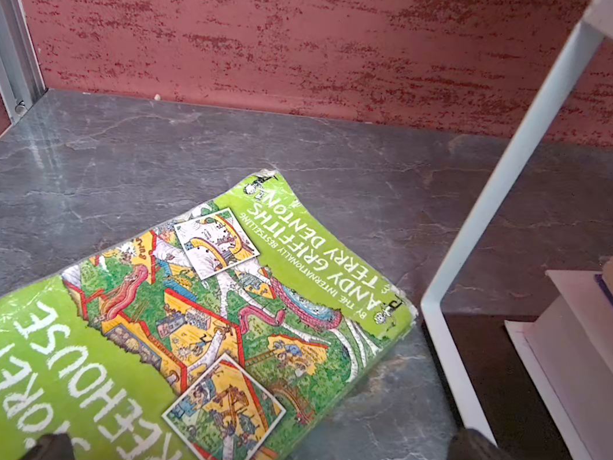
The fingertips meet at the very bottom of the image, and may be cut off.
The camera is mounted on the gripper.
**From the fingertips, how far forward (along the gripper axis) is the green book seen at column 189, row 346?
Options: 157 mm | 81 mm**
81 mm

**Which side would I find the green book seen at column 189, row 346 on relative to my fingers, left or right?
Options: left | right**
left

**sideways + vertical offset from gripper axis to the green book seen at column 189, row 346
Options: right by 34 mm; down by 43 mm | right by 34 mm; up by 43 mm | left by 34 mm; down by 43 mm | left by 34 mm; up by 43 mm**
left by 34 mm; down by 43 mm

